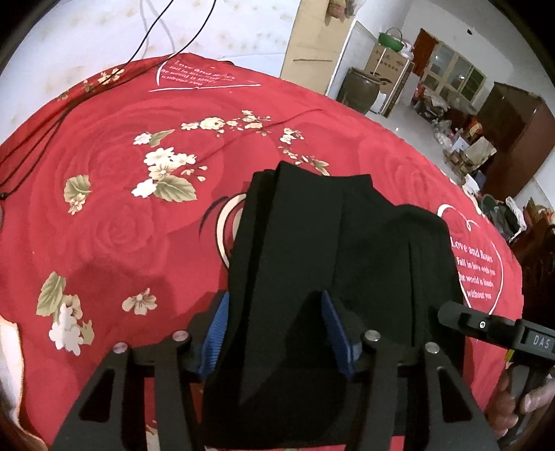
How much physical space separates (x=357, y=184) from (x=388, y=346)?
15.3 cm

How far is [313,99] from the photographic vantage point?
1.184 feet

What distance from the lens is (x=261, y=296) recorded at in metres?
0.106

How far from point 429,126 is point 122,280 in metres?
4.506

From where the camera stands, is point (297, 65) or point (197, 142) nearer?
point (197, 142)

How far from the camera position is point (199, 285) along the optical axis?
0.127 metres

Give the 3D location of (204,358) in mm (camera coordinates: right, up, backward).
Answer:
(-26, -44, -67)

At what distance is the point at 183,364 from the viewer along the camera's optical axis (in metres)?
0.063

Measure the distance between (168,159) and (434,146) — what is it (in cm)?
329.0

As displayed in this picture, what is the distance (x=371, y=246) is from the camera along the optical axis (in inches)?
5.75

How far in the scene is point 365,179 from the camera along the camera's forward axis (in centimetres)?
18.7

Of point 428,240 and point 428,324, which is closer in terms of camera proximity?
point 428,324

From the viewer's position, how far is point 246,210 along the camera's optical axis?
0.147 meters

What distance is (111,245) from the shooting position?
0.404 feet

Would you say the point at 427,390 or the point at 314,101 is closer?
the point at 427,390

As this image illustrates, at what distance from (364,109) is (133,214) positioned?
1.975m

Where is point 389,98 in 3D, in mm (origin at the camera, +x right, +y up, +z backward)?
(1354, 1646, -1830)
